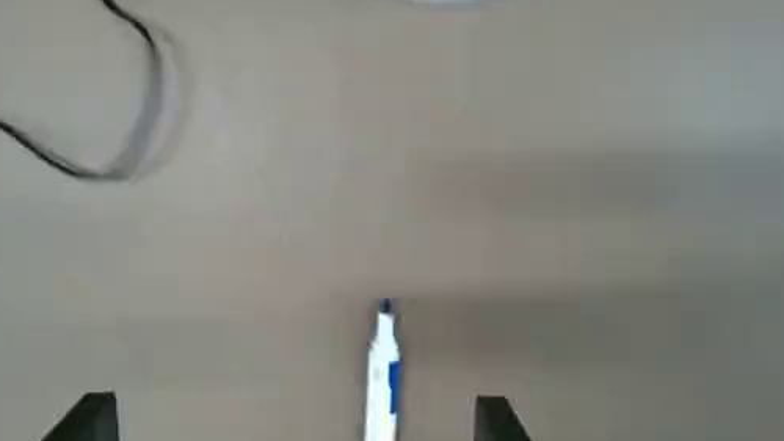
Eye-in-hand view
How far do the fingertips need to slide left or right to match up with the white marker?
Right 3.3 centimeters.
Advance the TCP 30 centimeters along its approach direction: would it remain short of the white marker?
No.
